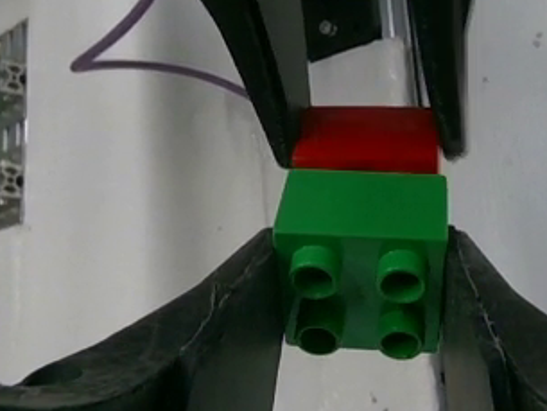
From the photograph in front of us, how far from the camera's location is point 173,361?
8.3cm

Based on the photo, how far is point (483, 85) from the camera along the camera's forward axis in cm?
41.8

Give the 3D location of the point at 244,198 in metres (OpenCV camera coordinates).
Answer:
(-0.021, -0.006, 0.577)

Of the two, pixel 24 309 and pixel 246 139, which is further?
pixel 24 309

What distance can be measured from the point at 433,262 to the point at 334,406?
373mm

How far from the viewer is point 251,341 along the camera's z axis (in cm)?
11.1

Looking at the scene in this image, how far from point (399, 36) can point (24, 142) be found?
20.29 inches

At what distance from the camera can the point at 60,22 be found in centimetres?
80.7

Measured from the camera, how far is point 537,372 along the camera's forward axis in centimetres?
7.2

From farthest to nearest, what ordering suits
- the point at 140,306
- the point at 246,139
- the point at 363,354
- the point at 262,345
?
the point at 140,306 → the point at 246,139 → the point at 363,354 → the point at 262,345

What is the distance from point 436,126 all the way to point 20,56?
0.800 meters

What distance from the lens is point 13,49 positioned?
2.859 feet

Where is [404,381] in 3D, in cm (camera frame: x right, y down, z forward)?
(8.1, 10.9, 43.7)

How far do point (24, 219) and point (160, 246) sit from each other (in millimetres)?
238

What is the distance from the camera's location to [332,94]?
0.499 meters

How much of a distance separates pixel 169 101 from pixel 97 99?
0.380 ft

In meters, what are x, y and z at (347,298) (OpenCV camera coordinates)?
(0.014, 0.017, 0.134)

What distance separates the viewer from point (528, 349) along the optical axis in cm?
8.1

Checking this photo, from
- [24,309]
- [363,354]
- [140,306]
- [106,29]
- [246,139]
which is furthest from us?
[24,309]

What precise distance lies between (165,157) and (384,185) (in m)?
0.538

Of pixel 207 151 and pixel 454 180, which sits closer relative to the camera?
pixel 454 180

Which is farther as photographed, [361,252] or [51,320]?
[51,320]

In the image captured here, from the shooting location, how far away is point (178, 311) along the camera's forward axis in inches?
3.97
